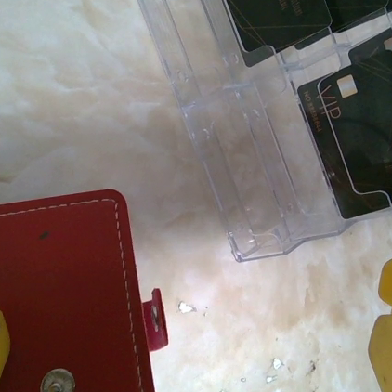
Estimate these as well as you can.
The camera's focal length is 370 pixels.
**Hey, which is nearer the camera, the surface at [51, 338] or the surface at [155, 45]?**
the surface at [51, 338]

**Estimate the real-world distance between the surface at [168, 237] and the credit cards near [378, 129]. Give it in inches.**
5.0 in

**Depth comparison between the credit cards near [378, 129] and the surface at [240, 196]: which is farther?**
the surface at [240, 196]

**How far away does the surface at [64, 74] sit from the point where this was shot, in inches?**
6.7 in

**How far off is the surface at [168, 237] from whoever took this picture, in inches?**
7.6 in

